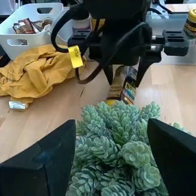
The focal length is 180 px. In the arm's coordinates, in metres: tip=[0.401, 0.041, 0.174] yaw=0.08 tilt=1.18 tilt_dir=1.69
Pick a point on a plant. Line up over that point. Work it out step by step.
Plant: at (119, 142)
Going straight down, the gripper lands at: (111, 163)
Error right in the picture: about 0.008 m
Error up in the picture: about 0.018 m
Picture right, in the arm's axes = (cos(yaw), sin(yaw)) = (cos(0.08), sin(0.08)) = (0.997, 0.080)
Picture up, in the arm's axes = (-sin(yaw), cos(yaw)) = (-0.080, 0.997)
Move = error right * picture right + error up * picture up = 0.008 * (0.997, 0.080) + 0.018 * (-0.080, 0.997) = (0.007, 0.019) m
New position = tip + move = (0.401, 0.041) + (0.007, 0.019) = (0.408, 0.060) m
Distance to move = sqrt(0.007^2 + 0.019^2) = 0.02025 m
Lined up before moving (within 0.02 m)? 0.02025 >= 0.02, so no
